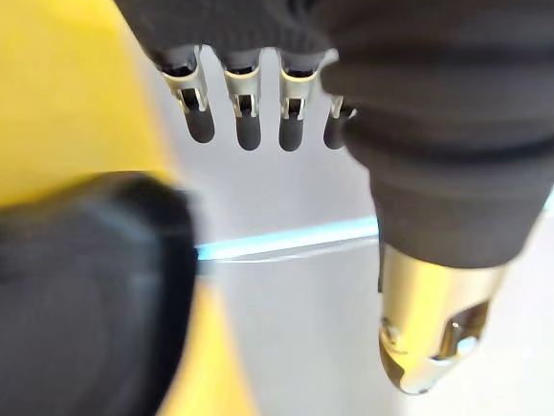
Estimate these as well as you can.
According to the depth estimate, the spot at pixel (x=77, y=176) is 12.9 centimetres from the camera.
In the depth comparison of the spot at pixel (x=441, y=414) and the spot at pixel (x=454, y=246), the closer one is the spot at pixel (x=454, y=246).
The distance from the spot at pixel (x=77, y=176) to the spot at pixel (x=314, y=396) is 66.0 centimetres.
